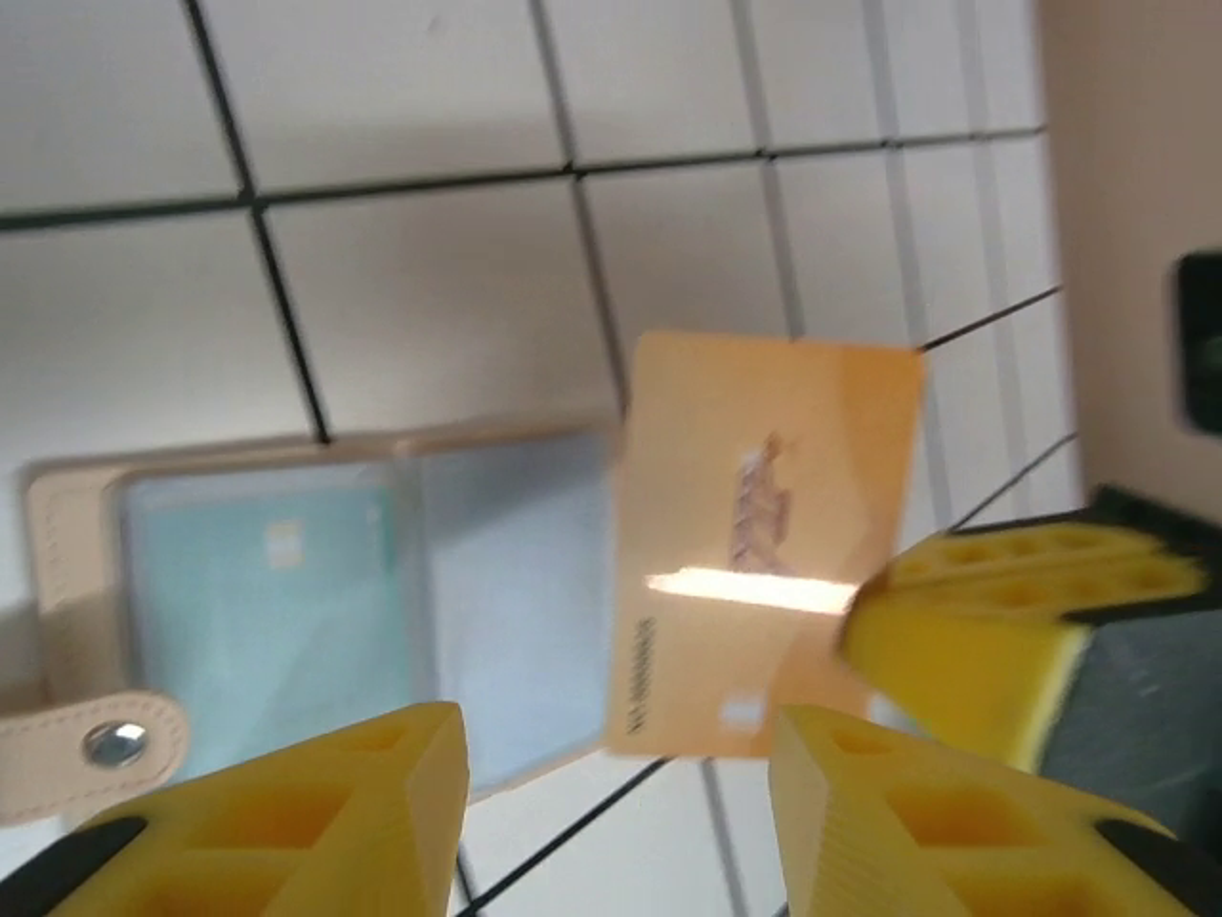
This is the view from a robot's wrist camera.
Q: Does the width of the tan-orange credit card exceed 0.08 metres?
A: no
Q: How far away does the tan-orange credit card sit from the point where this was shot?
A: 0.137 metres
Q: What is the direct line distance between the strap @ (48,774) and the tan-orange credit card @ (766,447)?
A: 0.147 metres
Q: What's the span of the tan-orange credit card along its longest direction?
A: 0.083 metres
